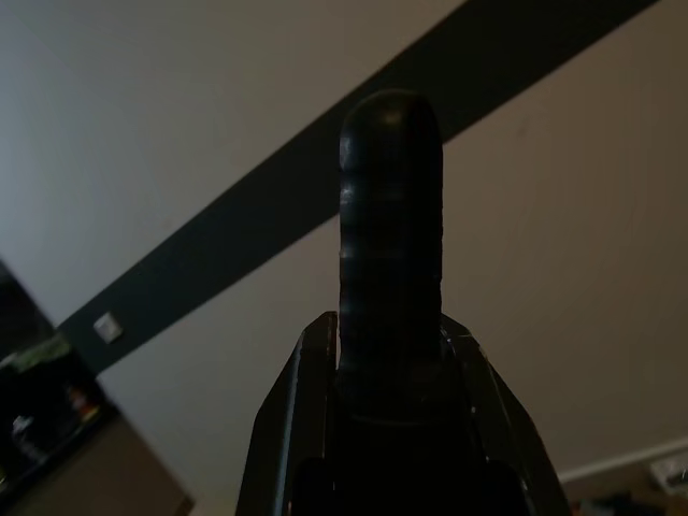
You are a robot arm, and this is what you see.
How far is the dark ribbed handle @ (389, 248) from where the picture was taken? A rough figure will do.
Approx. 7 cm.
The surface at (389, 255) vs the surface at (516, 92): is the first one farther from the camera? Answer yes or no.
No.
What is the depth value of the surface at (348, 331)? A rough figure will do.
Approx. 8 cm.
Report the depth value at the surface at (448, 344). A rough figure will do.
Approx. 8 cm.
What distance separates the surface at (316, 366) from the camera? A rough figure will do.
Approx. 8 cm.
the depth at the surface at (376, 275)? A rough figure will do.
Approx. 7 cm.
How far is the surface at (406, 163) from me, looking through this camera? A rough figure will do.
Approx. 7 cm.
